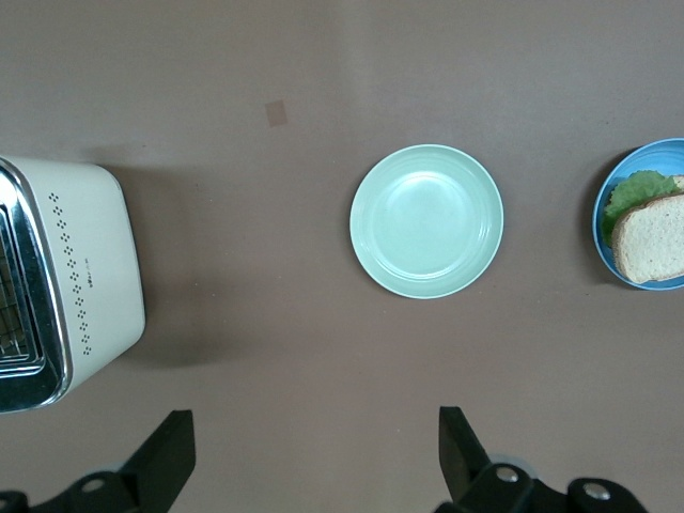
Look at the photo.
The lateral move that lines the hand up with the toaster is 260 millimeters left.
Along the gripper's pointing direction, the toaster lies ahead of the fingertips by 240 millimeters.
